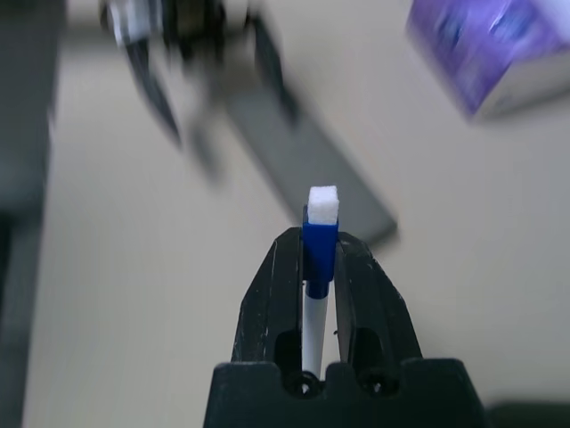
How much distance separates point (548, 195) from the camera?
25.0cm

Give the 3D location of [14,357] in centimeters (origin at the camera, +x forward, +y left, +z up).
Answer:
(23.3, 17.9, -9.6)

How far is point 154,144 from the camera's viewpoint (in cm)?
28.8

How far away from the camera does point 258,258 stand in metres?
0.248

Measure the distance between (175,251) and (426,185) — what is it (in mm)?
190

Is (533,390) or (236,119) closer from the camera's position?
(533,390)

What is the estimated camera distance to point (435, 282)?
23.4 cm

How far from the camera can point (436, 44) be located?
0.291 meters

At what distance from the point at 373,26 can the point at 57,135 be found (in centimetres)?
29.6

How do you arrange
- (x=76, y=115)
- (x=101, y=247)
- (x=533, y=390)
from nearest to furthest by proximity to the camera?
(x=533, y=390) < (x=101, y=247) < (x=76, y=115)

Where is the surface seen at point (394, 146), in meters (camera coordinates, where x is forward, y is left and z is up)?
(0.272, -0.088, 0.052)

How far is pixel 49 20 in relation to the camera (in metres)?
0.734

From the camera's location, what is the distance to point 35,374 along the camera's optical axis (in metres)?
0.229

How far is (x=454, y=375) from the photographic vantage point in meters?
0.061

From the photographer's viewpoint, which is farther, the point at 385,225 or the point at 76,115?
the point at 76,115

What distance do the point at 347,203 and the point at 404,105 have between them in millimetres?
113

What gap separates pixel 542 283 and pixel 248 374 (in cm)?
24.4
